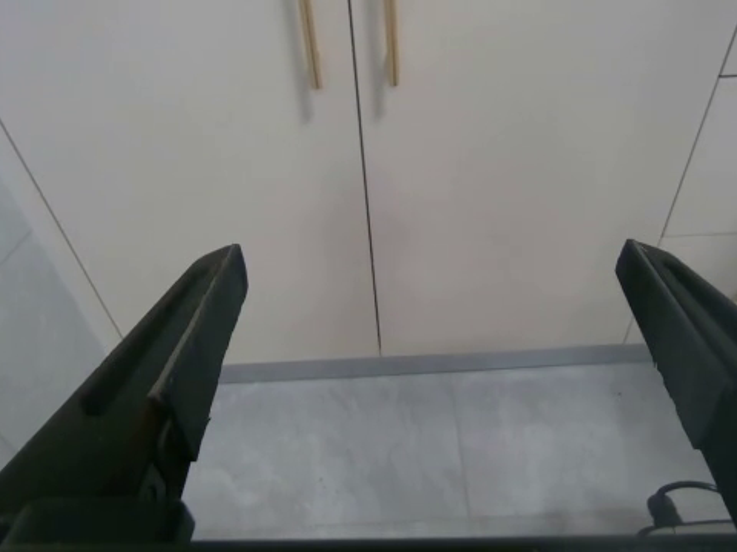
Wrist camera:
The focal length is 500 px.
- Of point x=593, y=489 and the double cabinet doors at x=369, y=154, which is a longer way from the camera? Answer in JSON.
- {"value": "point x=593, y=489"}
- How far off is point x=548, y=319 from whoever took this picture, in m? Answer in JSON.
- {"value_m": 0.80}
- Say how far the double cabinet doors at x=369, y=154 is from point x=60, y=390. Answer in m. Answer in JSON.
- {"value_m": 0.53}
- camera to point x=510, y=287 distance pls
Answer in m. Answer in JSON.
- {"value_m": 0.75}
- Has point x=235, y=172 got more than 0.3m of space between it and the camera? Answer in JSON.
- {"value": true}
- depth of point x=60, y=390
Answer in m. Answer in JSON.
- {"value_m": 0.70}
